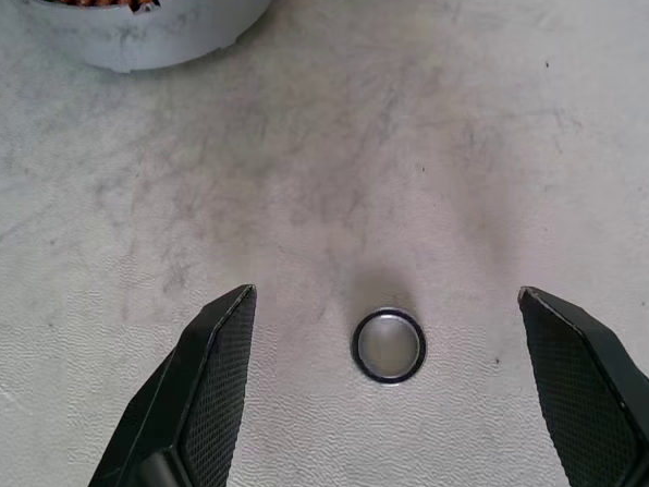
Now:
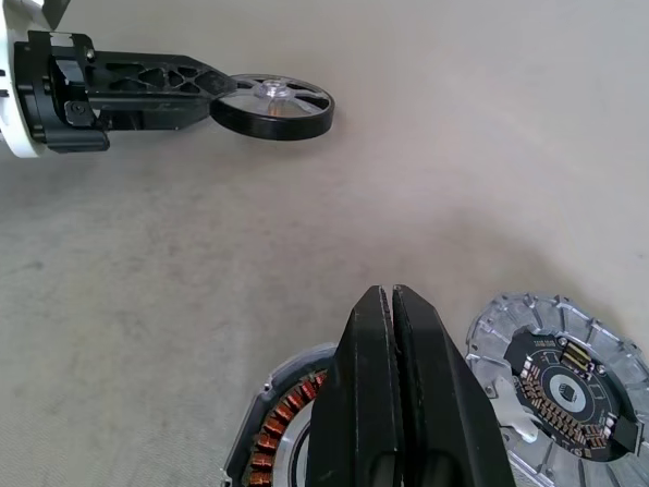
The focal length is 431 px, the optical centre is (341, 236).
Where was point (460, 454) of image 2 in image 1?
on the gripper
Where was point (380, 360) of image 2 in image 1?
on the gripper
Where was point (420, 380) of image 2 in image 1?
on the gripper
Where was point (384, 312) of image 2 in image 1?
on the gripper
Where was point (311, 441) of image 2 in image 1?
on the gripper
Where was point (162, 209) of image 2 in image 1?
out of view
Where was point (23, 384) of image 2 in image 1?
out of view
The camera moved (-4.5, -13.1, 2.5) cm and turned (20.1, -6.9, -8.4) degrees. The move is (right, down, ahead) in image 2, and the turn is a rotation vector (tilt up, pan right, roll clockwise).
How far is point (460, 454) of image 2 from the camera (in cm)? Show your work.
In image 1: it moves with the camera, so can't triangulate
Estimated depth ≈ 5.9 cm
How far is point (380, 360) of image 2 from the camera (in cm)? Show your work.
In image 1: it moves with the camera, so can't triangulate
Estimated depth ≈ 7.3 cm
